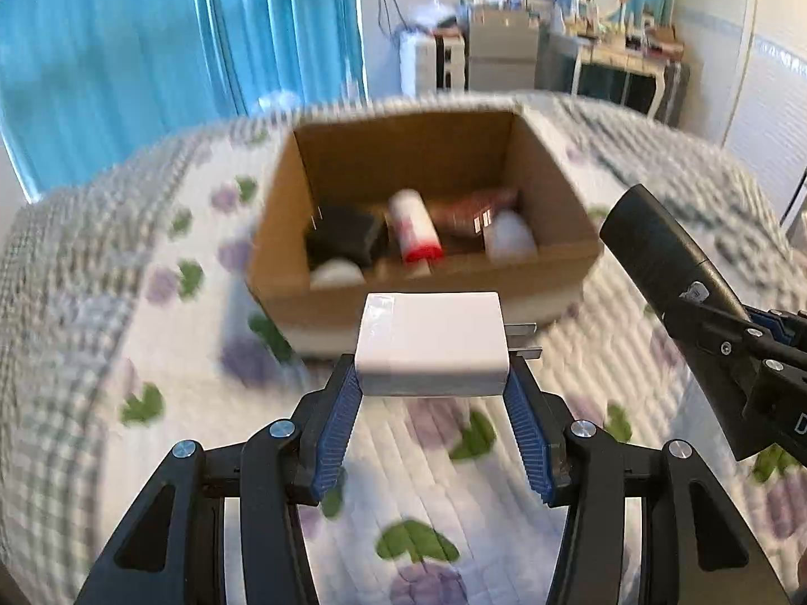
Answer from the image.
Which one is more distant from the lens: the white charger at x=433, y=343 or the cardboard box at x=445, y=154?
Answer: the cardboard box
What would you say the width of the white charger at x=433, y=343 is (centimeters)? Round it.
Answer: about 5 centimeters
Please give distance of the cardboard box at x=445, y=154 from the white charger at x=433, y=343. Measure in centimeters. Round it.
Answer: about 25 centimeters
